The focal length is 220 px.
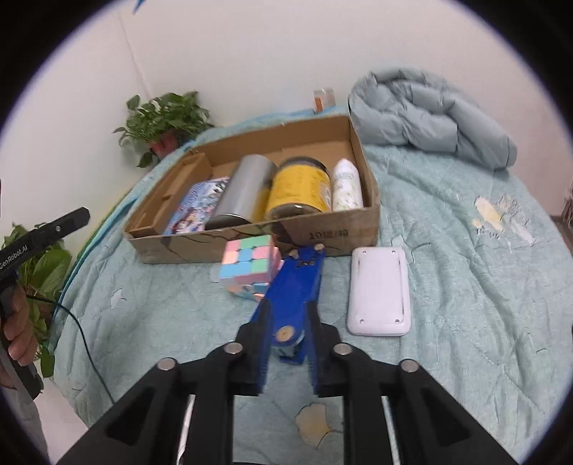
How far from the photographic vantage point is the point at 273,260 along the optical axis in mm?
265

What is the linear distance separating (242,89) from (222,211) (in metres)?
0.954

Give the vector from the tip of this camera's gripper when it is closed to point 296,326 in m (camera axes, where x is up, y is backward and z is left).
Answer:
(-0.036, -0.061, -0.006)

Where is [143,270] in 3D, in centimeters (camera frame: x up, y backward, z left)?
(-5.2, -38.6, 30.4)

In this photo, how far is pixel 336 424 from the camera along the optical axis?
159 mm

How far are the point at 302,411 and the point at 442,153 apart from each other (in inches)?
24.11

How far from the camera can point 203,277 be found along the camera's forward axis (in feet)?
1.108

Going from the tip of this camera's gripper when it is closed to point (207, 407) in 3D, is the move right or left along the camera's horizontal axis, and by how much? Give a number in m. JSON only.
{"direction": "left", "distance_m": 0.025}

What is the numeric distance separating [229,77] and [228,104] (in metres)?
0.156

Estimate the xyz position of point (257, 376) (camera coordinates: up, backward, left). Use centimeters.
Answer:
(-4.5, -6.7, 1.1)

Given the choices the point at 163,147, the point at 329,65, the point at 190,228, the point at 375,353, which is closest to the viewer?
the point at 375,353

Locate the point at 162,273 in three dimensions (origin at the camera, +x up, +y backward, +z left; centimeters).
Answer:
(-5.2, -36.6, 23.9)

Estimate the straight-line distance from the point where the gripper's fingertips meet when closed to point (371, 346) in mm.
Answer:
137

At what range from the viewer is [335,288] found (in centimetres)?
27.0

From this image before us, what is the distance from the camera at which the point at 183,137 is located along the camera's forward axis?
0.999 meters

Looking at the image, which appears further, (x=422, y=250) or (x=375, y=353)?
(x=422, y=250)

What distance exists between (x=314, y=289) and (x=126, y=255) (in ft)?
1.574

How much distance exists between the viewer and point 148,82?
2.577 ft

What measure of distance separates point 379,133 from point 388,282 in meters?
0.418

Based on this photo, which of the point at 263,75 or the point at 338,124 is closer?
the point at 338,124

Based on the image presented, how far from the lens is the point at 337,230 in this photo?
0.270 m

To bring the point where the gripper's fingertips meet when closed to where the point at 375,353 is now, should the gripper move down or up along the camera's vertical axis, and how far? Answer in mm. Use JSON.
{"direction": "down", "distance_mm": 77}

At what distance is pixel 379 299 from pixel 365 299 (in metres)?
0.017

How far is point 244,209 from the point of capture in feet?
0.932

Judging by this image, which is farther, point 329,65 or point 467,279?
point 329,65

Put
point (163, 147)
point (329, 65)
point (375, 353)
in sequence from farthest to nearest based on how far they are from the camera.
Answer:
point (163, 147) → point (329, 65) → point (375, 353)

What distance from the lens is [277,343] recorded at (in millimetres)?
178
